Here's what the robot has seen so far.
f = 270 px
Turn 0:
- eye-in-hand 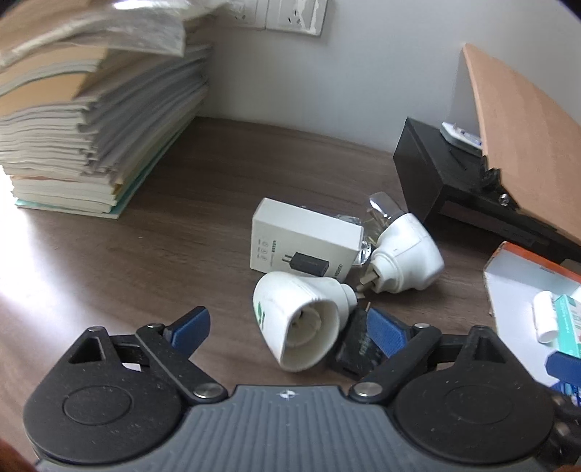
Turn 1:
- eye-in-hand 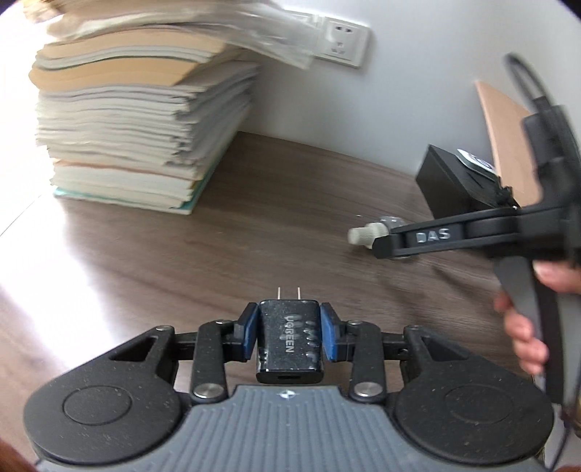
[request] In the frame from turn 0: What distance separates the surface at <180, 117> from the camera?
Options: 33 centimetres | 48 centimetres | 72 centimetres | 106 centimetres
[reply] 33 centimetres
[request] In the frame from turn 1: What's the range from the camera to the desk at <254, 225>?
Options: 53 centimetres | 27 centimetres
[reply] 27 centimetres
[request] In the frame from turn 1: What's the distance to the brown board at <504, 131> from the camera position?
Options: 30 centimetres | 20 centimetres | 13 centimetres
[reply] 30 centimetres
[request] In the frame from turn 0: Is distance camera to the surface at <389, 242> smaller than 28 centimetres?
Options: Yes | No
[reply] Yes
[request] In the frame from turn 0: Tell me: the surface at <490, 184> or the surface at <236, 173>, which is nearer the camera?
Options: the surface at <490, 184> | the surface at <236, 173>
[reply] the surface at <490, 184>
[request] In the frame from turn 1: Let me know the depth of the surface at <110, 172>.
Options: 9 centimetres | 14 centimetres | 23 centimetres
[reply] 23 centimetres
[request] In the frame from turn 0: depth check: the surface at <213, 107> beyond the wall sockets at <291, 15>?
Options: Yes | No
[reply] Yes
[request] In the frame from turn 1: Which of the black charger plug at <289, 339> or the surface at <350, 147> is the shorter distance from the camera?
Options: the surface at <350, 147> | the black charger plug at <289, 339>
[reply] the black charger plug at <289, 339>
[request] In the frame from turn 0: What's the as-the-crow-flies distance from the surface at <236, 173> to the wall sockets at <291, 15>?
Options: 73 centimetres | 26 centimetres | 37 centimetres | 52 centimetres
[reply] 26 centimetres
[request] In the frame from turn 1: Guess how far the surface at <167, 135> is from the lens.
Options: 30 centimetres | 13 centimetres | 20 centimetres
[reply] 20 centimetres
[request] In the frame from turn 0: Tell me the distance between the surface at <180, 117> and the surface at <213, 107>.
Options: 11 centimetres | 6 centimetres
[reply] 11 centimetres
